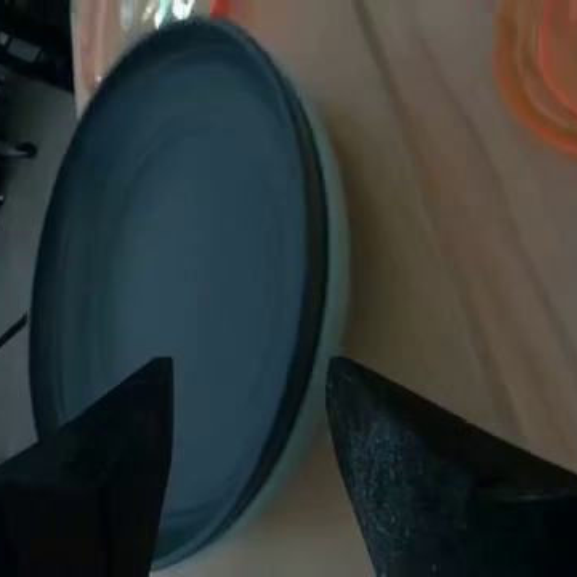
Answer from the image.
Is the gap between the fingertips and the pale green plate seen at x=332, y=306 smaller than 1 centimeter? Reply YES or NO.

NO

